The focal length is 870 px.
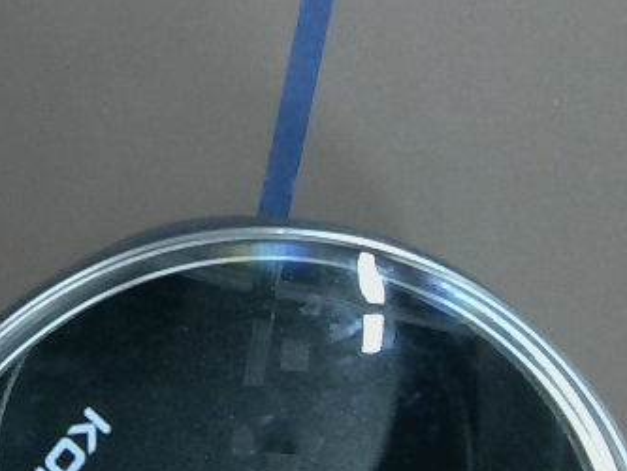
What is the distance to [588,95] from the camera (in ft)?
0.951

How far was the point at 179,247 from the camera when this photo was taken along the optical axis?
19.8cm

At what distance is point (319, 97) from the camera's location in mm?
275

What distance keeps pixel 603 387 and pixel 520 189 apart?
0.071 m

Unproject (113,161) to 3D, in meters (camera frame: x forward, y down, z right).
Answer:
(0.265, -0.023, -0.062)

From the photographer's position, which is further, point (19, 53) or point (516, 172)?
point (516, 172)

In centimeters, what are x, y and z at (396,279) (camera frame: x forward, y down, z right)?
(20.9, 1.0, 1.9)

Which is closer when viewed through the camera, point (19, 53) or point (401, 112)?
point (19, 53)

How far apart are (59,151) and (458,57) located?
129mm

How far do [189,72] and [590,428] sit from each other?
0.487ft

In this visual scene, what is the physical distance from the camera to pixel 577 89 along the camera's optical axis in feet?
0.948

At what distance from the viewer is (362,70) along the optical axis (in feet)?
0.906

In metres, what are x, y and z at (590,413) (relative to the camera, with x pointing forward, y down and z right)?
(0.209, 0.040, 0.062)

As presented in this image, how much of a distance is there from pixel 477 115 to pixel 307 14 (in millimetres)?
63

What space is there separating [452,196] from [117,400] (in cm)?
12.8

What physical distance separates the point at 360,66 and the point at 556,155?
69mm

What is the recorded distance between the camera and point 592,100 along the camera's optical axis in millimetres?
290

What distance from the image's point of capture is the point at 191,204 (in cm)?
27.1

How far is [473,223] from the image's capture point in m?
0.287

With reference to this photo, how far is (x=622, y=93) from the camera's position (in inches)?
11.48

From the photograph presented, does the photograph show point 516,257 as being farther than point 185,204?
Yes
